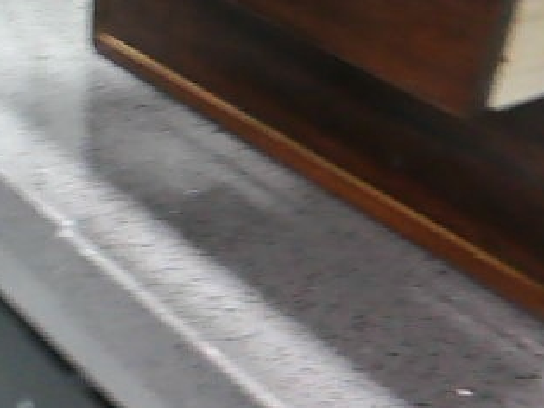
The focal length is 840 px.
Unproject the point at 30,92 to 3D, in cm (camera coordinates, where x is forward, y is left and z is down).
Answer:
(47.1, 12.5, -5.8)

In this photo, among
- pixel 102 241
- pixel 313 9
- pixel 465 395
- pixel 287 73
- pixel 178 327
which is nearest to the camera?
pixel 313 9

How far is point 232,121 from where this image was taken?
0.449m

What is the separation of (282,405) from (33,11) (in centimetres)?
39.0

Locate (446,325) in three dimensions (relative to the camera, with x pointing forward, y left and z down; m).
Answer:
(0.327, -0.069, 0.048)

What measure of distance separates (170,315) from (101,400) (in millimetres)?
101

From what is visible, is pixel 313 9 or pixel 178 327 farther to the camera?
pixel 178 327

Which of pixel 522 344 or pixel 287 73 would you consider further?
pixel 287 73

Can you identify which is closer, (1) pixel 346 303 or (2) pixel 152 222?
(1) pixel 346 303

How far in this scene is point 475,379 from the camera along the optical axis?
299 mm

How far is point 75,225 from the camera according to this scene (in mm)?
366

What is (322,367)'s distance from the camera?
0.297 m

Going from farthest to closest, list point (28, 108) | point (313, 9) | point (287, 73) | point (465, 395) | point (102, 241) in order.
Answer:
1. point (28, 108)
2. point (287, 73)
3. point (102, 241)
4. point (465, 395)
5. point (313, 9)

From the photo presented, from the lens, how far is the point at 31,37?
0.542 m

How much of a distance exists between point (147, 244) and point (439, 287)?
0.401 ft

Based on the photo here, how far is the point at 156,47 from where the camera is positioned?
1.597ft

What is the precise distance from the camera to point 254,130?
1.431 feet

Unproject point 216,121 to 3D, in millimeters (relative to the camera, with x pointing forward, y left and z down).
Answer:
(460, 29, -43)

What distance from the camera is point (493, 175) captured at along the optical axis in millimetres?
337

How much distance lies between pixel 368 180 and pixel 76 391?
0.172m

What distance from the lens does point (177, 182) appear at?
40.4 cm

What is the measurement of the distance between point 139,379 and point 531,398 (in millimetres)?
153

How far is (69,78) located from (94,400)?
0.186m
